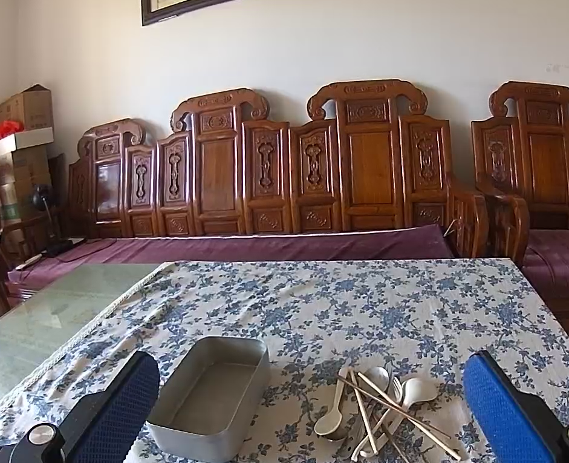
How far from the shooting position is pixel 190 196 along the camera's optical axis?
70.98 inches

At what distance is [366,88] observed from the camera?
4.964 feet

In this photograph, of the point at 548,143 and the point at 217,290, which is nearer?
the point at 217,290

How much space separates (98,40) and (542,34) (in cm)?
236.5

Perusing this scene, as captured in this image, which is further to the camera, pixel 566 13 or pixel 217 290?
pixel 566 13

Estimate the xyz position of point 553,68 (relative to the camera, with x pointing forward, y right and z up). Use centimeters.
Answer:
(125.9, 121.0, 77.9)

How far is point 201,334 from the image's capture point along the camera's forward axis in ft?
2.27

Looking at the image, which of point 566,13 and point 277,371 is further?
point 566,13

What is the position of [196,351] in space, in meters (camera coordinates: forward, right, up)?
(0.563, -0.143, -0.189)

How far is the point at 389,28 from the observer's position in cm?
144.4

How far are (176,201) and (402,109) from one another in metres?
1.16

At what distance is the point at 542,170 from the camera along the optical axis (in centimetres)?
132.4

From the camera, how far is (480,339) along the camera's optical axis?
557 millimetres

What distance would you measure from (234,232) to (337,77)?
85.7cm

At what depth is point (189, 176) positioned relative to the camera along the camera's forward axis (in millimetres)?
1798

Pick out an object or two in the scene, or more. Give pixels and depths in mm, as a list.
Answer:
- empty tin [209,398]: 511 mm

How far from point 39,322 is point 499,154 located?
1.76 metres

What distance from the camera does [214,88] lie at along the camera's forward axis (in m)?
1.74
